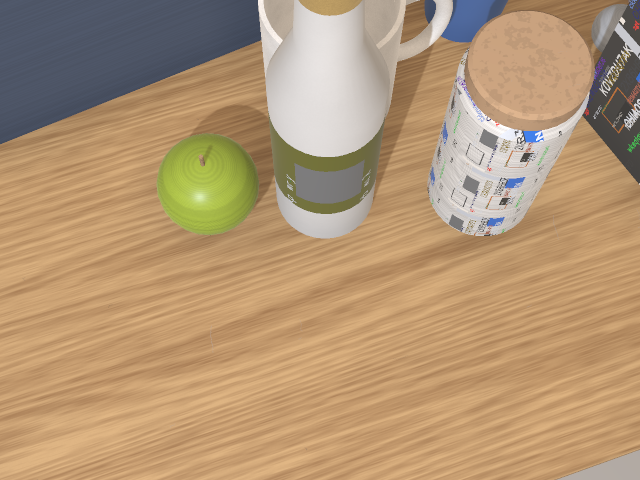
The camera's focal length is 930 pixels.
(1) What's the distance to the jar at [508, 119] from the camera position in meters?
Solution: 0.431
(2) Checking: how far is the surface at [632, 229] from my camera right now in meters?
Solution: 0.569
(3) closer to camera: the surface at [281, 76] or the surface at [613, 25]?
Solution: surface at [281, 76]
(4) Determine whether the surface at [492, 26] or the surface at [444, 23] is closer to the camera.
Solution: surface at [492, 26]
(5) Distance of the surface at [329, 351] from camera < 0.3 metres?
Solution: no
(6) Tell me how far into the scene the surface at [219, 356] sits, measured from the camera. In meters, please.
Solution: 0.540
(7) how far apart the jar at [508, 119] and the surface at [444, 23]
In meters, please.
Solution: 0.150
